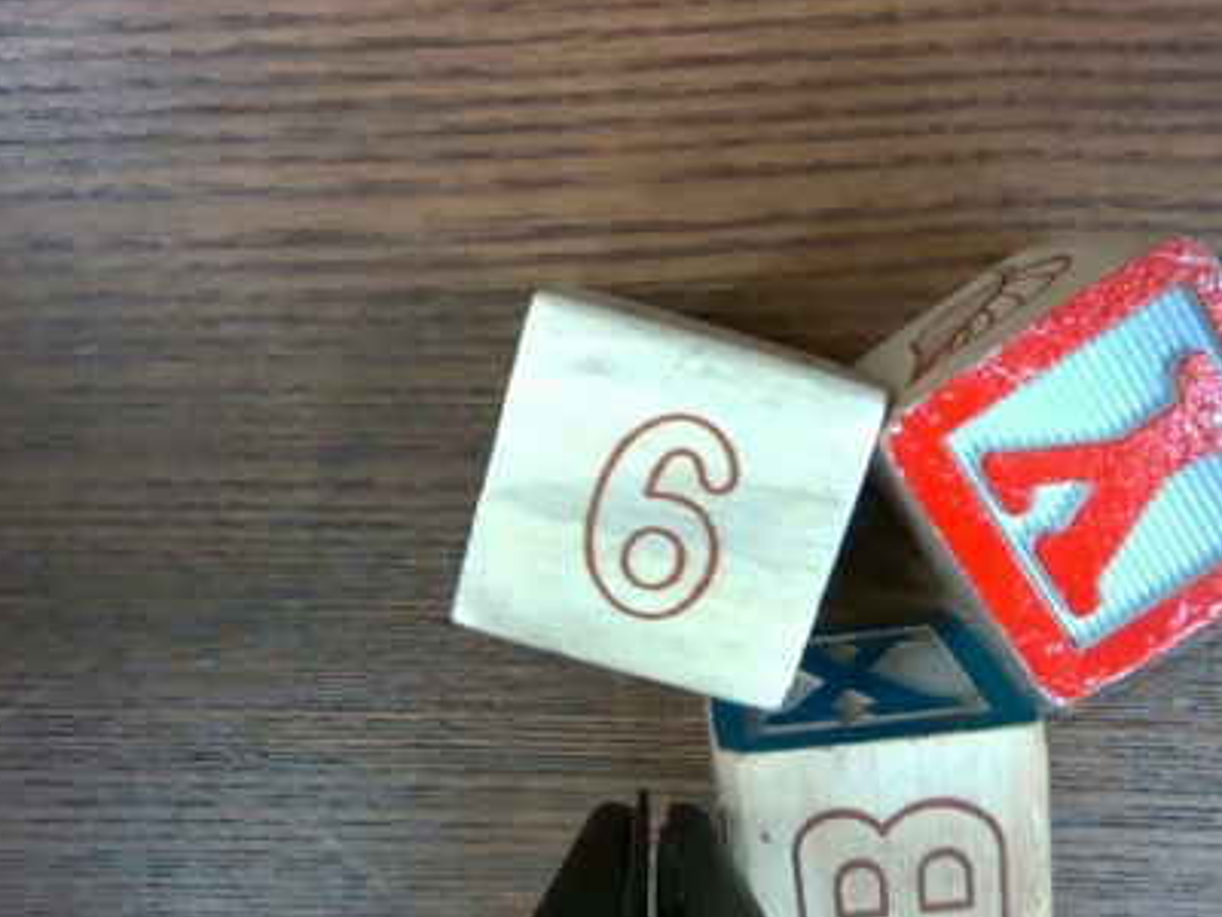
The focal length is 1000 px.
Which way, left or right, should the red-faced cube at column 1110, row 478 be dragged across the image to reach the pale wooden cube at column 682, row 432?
left

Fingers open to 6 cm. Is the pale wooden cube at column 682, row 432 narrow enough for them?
yes

